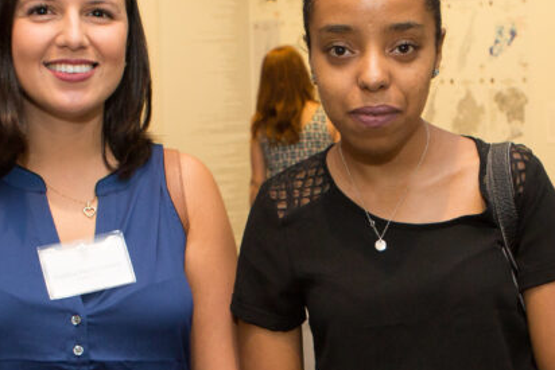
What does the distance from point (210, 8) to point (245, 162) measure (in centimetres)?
100

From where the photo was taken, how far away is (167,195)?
1.65 m

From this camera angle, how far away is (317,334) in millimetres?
1579

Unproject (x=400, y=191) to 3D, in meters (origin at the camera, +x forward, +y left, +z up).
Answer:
(1.56, -0.19, -0.01)

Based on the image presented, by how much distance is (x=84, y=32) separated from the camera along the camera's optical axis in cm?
155

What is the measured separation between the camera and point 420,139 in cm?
159

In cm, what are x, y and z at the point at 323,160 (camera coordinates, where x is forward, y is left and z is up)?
(165, -8, 4)

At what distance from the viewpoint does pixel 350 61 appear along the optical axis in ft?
4.96

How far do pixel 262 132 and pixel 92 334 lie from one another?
4169mm

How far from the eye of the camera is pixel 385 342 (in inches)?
58.7

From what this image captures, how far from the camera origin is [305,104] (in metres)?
5.50

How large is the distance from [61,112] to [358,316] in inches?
22.4

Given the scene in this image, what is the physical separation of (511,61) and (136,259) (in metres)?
3.68

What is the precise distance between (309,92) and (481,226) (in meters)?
4.02

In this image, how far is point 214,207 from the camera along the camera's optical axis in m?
1.67

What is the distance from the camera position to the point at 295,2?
19.9 feet

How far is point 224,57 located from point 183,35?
1.11ft

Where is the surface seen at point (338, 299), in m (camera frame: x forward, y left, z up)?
(1.50, -0.09, -0.18)
